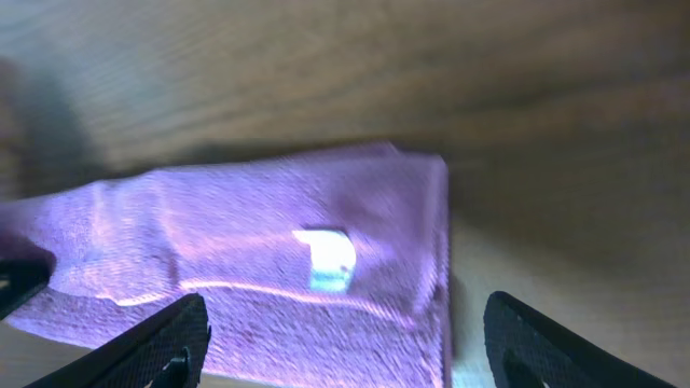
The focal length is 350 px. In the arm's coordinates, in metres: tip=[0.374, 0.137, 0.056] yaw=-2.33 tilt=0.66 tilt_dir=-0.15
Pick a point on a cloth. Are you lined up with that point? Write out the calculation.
Cloth: at (166, 233)
Where the gripper would land if lowered vertically: (396, 288)
Offset right in the picture ~ -0.125 m
Offset up in the picture ~ 0.022 m
Picture right, in the arm's axes = (cos(yaw), sin(yaw)) = (cos(-2.33), sin(-2.33)) = (-0.688, -0.725)
Picture up, in the arm's axes = (-sin(yaw), cos(yaw)) = (0.725, -0.688)
Move = offset right * picture right + offset up * picture up = -0.125 * (-0.688, -0.725) + 0.022 * (0.725, -0.688) = (0.102, 0.075) m
Goal = tip + move = (0.374, 0.137) + (0.102, 0.075) = (0.476, 0.212) m
Length of the move = sqrt(0.102**2 + 0.075**2) = 0.127 m
Lined up (within 0.02 m)? 0.127 >= 0.02, so no
